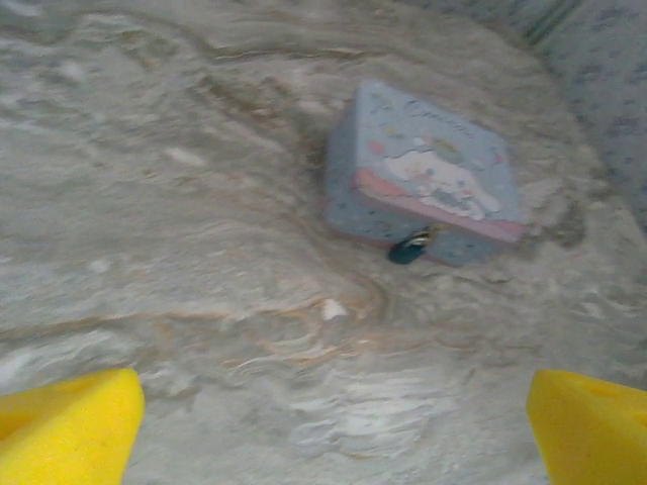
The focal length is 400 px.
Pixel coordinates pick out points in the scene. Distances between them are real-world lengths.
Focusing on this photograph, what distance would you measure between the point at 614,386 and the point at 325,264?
28.0cm

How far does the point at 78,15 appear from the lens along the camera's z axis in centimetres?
34.4

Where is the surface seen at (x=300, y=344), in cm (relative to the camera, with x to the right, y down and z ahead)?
(-2.2, 7.9, 31.2)

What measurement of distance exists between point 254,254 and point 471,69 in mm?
477

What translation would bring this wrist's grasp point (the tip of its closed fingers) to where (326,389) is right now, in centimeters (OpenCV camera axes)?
(-0.3, 7.8, 21.4)

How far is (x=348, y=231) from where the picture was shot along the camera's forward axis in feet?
1.19

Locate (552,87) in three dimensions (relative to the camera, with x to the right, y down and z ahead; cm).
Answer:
(39.8, -27.7, 69.8)

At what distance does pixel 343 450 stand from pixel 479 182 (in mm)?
260

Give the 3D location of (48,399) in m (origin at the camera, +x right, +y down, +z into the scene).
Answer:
(-0.054, 0.030, 0.075)

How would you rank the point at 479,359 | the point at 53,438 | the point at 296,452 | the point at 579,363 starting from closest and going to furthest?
the point at 53,438, the point at 296,452, the point at 479,359, the point at 579,363

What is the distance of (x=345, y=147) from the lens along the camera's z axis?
345mm

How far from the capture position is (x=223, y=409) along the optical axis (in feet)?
0.89

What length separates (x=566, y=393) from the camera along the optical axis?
7.8 centimetres

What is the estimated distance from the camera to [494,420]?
0.36 meters

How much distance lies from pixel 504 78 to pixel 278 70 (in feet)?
1.34

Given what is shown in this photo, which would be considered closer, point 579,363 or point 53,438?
point 53,438

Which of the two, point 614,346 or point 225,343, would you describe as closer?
point 225,343

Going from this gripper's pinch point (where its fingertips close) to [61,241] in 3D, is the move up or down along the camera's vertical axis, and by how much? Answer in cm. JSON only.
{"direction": "up", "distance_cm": 3.6}

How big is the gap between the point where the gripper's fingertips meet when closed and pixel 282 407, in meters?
0.21

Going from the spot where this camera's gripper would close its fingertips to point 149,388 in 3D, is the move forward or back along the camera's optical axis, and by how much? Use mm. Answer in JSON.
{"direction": "forward", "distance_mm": 163}

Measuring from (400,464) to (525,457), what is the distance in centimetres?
13.7

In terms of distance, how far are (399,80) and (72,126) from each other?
37.5 centimetres

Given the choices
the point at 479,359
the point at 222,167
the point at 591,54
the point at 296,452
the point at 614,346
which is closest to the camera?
the point at 296,452

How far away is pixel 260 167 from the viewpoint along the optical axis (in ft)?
1.19

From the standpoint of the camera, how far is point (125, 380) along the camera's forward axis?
88mm

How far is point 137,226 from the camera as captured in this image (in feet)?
0.96

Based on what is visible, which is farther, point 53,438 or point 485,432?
point 485,432
